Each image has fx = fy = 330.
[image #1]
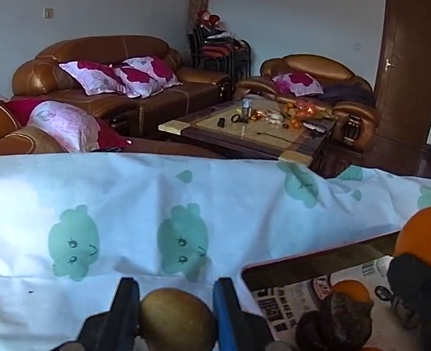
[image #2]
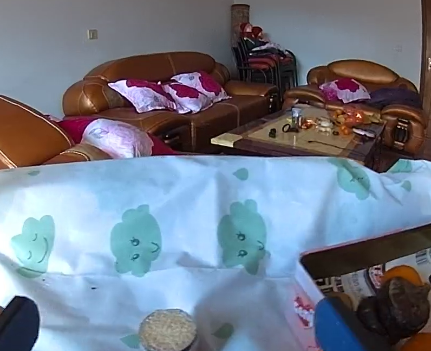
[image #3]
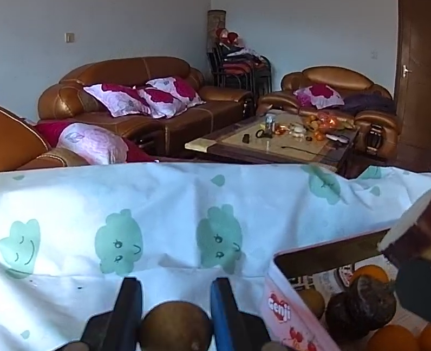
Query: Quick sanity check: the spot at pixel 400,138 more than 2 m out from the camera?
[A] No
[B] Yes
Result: B
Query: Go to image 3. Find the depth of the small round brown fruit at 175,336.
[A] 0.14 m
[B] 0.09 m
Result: B
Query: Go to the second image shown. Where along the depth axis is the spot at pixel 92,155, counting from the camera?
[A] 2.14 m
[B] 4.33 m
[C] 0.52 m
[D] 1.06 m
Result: D
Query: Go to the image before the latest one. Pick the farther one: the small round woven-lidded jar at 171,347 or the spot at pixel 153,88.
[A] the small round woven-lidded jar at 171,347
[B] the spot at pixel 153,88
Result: B
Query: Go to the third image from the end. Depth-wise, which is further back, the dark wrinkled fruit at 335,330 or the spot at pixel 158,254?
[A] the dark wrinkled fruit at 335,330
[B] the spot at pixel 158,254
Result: B
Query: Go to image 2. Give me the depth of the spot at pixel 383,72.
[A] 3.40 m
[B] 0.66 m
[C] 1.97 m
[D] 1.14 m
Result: A
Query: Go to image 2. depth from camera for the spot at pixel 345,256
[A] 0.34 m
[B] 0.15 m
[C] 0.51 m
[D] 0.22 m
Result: D
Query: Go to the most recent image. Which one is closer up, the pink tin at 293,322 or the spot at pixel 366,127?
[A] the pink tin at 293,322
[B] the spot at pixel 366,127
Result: A
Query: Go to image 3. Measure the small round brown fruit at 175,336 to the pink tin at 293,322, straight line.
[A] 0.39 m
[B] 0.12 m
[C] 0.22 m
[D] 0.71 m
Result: B
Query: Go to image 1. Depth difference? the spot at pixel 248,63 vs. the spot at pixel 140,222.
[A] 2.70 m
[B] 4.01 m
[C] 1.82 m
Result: B
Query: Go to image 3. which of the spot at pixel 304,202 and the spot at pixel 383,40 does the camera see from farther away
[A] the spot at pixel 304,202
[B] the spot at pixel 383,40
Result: B
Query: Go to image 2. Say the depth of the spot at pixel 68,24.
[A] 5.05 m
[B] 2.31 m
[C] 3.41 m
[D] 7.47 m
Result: B
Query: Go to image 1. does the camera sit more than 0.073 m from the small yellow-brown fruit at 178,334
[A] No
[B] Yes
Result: B
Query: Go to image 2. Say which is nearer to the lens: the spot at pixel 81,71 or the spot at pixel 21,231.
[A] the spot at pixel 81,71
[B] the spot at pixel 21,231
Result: B
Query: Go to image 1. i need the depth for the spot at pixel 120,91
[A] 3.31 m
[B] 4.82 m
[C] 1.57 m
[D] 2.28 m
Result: D
